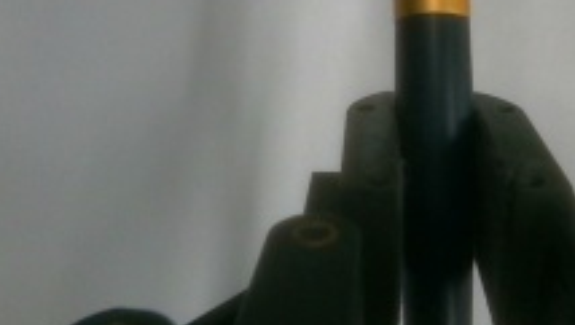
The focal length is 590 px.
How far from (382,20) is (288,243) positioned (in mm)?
122

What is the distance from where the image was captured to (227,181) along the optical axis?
6.02 inches

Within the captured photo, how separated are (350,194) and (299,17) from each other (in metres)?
0.101

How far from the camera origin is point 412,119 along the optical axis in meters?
0.086

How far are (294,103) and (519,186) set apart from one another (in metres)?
0.097

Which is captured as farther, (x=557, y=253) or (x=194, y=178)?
(x=194, y=178)

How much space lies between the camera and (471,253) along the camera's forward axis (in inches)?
3.55

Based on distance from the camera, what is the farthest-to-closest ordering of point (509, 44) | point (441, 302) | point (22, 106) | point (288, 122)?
point (509, 44), point (288, 122), point (22, 106), point (441, 302)

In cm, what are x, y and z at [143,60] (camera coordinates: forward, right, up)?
(14.8, -3.5, 2.5)

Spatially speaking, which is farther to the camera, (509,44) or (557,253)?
(509,44)

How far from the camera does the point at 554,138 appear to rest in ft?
0.641

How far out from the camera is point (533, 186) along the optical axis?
7.0cm

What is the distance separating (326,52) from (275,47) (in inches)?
0.61

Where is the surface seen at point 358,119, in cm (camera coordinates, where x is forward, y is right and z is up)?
(9.3, 1.1, 0.7)

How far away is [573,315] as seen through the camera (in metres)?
0.066

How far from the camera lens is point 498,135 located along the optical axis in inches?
3.18

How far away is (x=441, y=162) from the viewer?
0.281 feet

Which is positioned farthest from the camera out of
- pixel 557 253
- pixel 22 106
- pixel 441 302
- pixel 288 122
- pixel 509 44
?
pixel 509 44

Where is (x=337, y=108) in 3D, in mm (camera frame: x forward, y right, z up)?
(166, 14, 15)

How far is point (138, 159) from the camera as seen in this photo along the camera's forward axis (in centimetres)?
14.6

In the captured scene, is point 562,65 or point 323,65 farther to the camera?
point 562,65

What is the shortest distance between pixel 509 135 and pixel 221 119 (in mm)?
88
